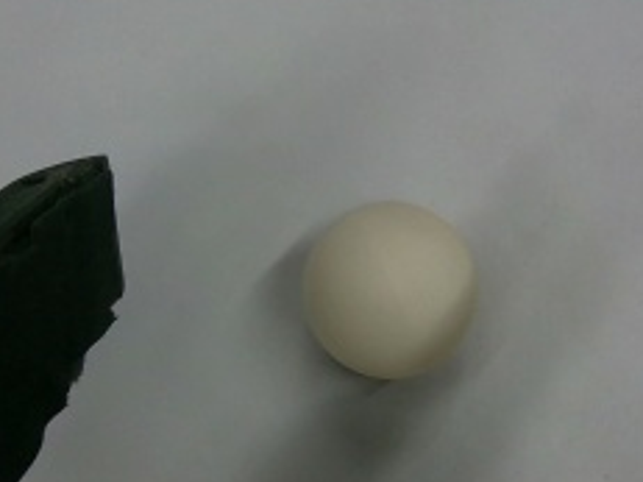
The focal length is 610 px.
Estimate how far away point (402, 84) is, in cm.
19.1
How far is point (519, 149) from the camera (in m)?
0.184
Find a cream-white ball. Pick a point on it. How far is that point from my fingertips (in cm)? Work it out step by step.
Where the fingertips would meet: pixel (408, 199), depth: about 11.4 cm
Cream-white ball: pixel (391, 268), depth: about 12.5 cm
Forward = object depth - fingertip depth = 12.5 - 11.4 = 1.1 cm
Right of the fingertips: about -0.2 cm
Down from the fingertips: about 1.5 cm
Straight-line distance = sqrt(forward^2 + right^2 + down^2) = sqrt(1.1^2 + (-0.2)^2 + 1.5^2) = 1.9 cm
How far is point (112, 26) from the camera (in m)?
0.194
